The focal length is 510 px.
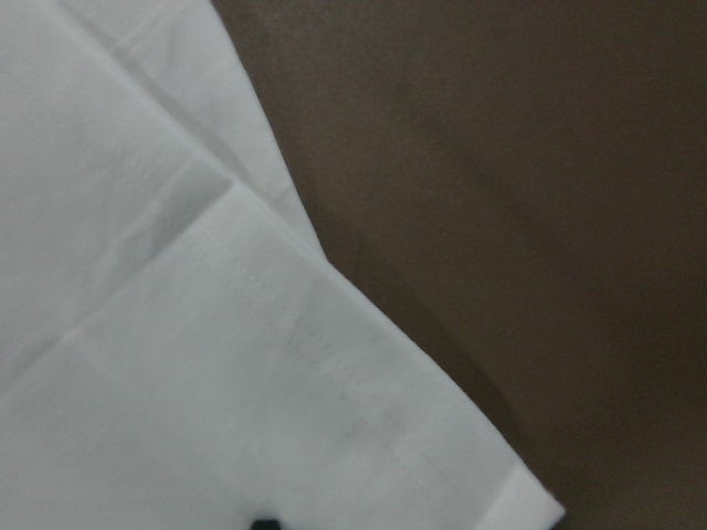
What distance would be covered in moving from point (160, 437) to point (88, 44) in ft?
0.373

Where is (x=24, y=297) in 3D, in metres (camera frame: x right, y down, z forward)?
(-0.093, 0.010, 0.144)

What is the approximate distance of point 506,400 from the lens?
0.143 metres

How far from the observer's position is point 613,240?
0.144m

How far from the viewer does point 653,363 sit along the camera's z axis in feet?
0.468

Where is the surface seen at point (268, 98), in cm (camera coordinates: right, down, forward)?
(-2.5, -4.8, 14.8)

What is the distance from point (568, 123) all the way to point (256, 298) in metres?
0.102

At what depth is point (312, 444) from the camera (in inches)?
5.55

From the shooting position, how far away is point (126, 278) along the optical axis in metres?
0.144

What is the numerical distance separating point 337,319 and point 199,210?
0.050 m

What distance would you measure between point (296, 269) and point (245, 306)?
0.057 feet

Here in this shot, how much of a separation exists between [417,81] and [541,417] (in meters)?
0.102

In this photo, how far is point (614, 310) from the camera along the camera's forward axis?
0.143 m

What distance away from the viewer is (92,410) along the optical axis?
142mm

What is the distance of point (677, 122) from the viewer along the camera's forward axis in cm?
14.6

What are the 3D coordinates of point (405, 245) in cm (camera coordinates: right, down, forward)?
(1.5, -0.5, 14.5)

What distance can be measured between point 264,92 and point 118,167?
0.047 meters

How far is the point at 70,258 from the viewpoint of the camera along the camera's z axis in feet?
0.473
